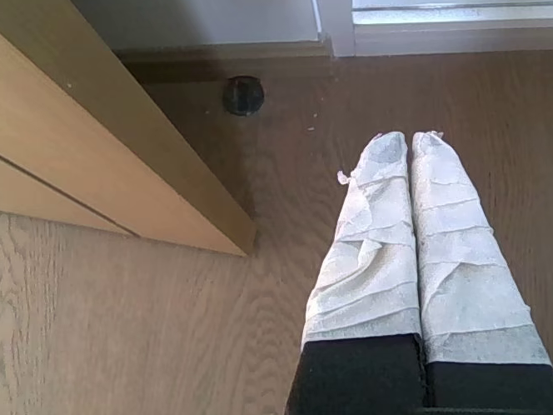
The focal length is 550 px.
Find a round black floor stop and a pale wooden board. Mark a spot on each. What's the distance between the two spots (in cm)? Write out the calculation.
Round black floor stop: pixel (244, 92), depth ≈ 81.8 cm
Pale wooden board: pixel (7, 69), depth ≈ 28.6 cm
Difference across the image ≈ 7.6 cm
Depth difference = 81.8 - 28.6 = 53.2 cm
Straight-line distance = sqrt(difference across the image^2 + depth difference^2) = sqrt(7.6^2 + 53.2^2) = 53.7 cm
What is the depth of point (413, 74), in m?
0.830
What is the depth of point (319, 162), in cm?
78.9
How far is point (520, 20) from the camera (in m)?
0.781
